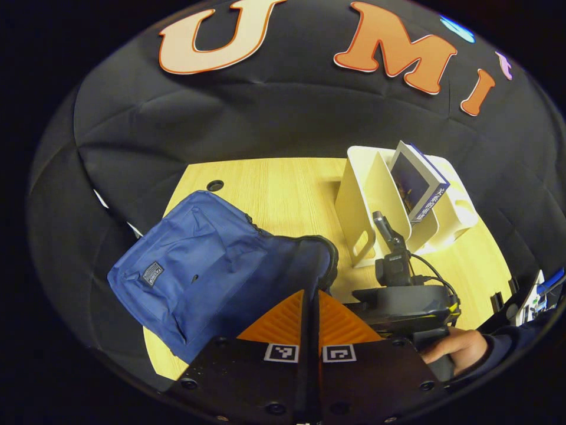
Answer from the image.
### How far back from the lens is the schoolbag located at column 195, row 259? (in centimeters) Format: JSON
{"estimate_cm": 30}

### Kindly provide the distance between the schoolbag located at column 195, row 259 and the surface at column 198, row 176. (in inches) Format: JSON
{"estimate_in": 16}

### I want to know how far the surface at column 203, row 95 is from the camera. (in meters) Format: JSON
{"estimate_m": 0.39}

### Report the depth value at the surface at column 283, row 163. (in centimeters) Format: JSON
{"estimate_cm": 64}

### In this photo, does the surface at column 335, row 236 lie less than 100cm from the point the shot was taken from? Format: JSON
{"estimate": true}

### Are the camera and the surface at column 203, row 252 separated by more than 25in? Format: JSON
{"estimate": false}

